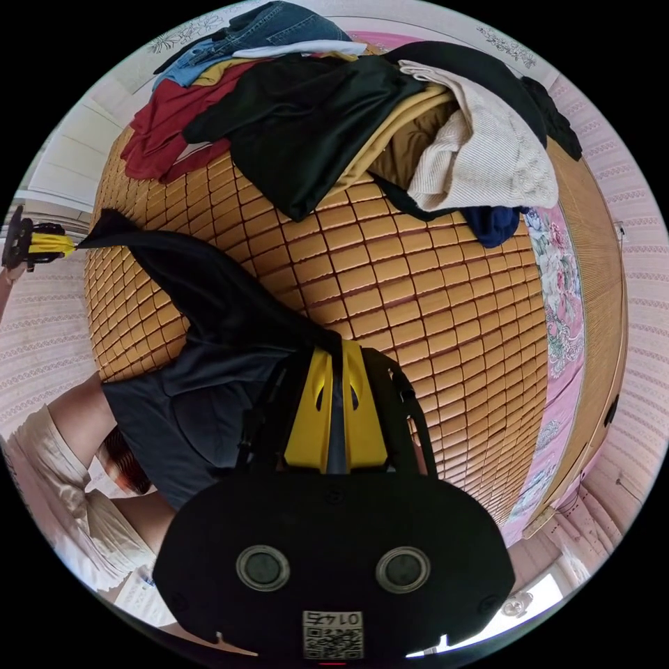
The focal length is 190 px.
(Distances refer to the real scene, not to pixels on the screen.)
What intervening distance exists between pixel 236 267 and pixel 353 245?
116 millimetres

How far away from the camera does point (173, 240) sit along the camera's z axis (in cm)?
15.7

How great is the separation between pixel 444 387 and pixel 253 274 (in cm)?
23.5

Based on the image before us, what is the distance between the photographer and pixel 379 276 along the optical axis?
176 millimetres

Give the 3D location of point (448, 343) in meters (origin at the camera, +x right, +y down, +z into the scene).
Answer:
(0.121, 0.001, 0.187)

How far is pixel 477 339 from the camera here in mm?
187

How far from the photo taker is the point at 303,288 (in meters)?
0.177

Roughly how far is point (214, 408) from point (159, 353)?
0.104m

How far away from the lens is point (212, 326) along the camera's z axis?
181 millimetres

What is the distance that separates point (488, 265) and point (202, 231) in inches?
12.98

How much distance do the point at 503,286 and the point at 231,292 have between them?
0.307 metres

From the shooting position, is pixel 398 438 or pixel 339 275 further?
pixel 339 275

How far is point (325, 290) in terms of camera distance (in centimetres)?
17.8

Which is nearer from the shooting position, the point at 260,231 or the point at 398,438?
the point at 398,438

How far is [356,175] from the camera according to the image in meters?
0.148

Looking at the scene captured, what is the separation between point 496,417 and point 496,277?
0.184m

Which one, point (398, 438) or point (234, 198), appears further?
point (234, 198)

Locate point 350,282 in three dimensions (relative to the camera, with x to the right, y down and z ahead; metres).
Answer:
(0.015, -0.056, 0.176)

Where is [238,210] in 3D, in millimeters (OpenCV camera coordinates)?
(-102, -140, 164)

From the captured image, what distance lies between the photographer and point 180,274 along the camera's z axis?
16.9cm

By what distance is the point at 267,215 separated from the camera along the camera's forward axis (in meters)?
0.165
